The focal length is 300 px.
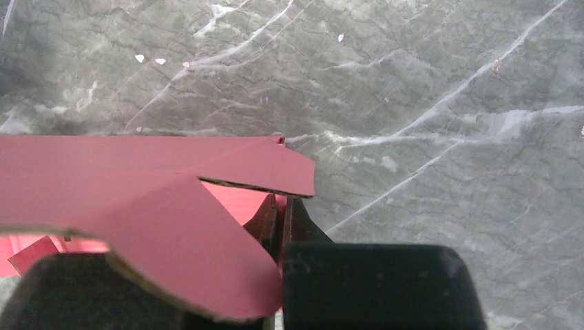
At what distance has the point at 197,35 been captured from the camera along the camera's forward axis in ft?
0.460

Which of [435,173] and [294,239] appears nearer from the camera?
[294,239]

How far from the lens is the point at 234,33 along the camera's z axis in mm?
138

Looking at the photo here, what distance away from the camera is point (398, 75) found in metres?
0.134

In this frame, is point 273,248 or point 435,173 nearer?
point 273,248

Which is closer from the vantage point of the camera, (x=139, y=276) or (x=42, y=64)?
(x=139, y=276)

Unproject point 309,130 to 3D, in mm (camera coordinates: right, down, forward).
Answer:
(6, -16, 144)

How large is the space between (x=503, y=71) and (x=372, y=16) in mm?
62

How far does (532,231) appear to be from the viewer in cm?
14.3

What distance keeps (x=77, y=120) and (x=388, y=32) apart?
0.164 m

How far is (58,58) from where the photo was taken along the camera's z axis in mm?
151

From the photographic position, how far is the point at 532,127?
0.432 feet

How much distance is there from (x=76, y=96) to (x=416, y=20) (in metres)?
0.172

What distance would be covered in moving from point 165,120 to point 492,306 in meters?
0.195

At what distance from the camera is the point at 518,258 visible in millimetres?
147

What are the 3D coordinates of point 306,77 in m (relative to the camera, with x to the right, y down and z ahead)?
(0.004, -0.040, 0.139)

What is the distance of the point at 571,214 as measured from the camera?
139 mm

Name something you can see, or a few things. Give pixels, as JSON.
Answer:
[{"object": "paper box", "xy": [137, 178]}]
